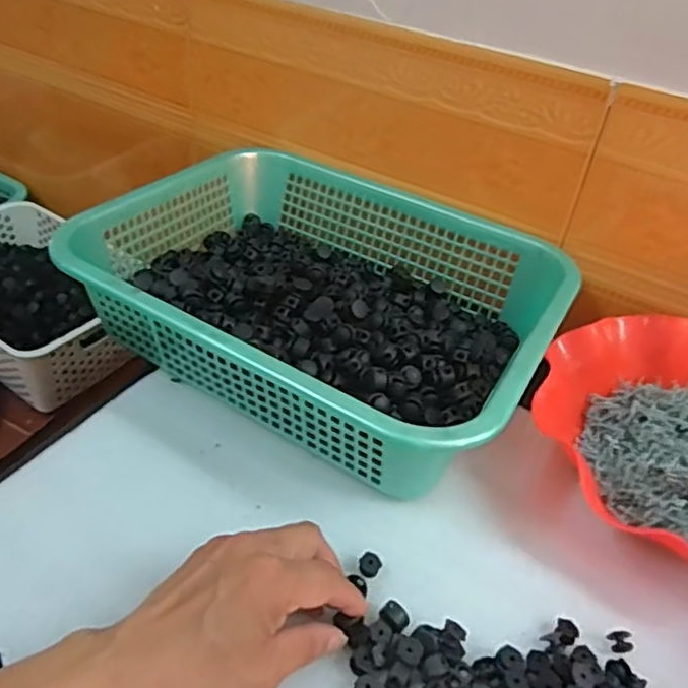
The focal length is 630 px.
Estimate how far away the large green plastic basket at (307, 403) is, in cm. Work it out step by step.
Edge pixels: (96, 206), (505, 428)
True size ≈ 41.4 cm
Apparent size = √((505 − 96)² + (428 − 206)²) = 465 px
Distance = focal length × true size ÷ apparent size = 630 × 41.4 ÷ 465 = 56.1 cm
